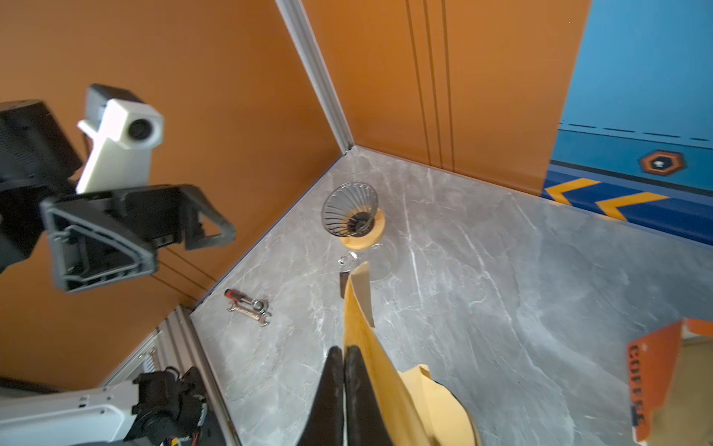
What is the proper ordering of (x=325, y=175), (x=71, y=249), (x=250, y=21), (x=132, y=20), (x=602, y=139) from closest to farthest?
(x=71, y=249), (x=602, y=139), (x=132, y=20), (x=250, y=21), (x=325, y=175)

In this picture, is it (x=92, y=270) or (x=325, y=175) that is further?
(x=325, y=175)

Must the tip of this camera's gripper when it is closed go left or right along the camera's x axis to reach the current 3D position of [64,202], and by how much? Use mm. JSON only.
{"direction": "left", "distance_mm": 203}

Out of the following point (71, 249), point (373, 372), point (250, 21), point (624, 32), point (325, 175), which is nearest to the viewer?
point (373, 372)

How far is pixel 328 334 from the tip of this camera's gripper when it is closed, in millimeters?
463

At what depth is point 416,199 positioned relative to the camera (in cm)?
65.2

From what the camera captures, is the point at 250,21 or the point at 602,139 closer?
the point at 602,139

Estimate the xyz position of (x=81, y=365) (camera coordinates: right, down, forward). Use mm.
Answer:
(-667, 352, 626)

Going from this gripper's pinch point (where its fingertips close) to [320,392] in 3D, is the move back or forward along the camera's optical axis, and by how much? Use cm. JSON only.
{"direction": "back", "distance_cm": 2.3}

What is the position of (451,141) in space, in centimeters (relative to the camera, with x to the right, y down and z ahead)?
(25.8, -17.4, 62.2)

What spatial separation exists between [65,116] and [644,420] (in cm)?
97.7

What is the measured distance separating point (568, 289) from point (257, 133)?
767mm

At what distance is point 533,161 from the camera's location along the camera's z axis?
0.51m

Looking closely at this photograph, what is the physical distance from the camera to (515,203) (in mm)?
543

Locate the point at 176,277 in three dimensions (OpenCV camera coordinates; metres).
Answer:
(-0.483, 0.163, 0.705)

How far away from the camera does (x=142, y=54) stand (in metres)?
0.51

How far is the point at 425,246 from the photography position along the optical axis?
1.834 feet

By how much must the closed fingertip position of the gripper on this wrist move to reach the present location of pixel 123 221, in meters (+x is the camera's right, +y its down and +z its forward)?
(-0.202, -0.046, 0.132)

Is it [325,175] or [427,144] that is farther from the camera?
[325,175]

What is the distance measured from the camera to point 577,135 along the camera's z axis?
43.0 cm

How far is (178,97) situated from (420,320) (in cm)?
68.6

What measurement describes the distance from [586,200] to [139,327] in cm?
110.7

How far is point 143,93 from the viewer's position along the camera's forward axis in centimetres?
52.9

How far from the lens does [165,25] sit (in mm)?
515

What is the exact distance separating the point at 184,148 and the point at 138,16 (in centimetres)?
24.3

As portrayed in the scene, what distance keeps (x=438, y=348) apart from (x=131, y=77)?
2.523ft

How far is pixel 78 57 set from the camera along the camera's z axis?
1.495 feet
